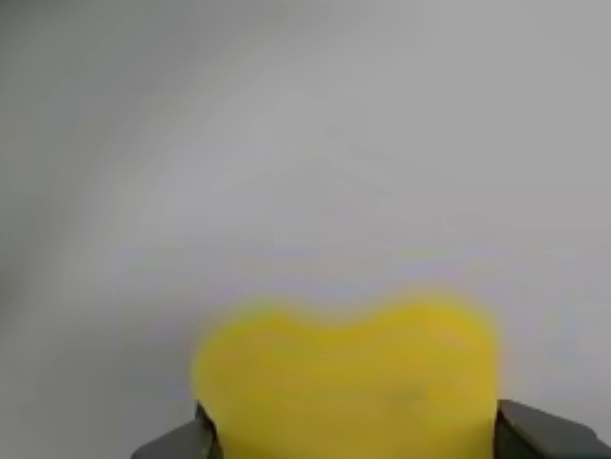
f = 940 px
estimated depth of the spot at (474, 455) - 3.6 inches
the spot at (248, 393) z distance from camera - 3.7 inches
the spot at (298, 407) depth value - 3.7 inches
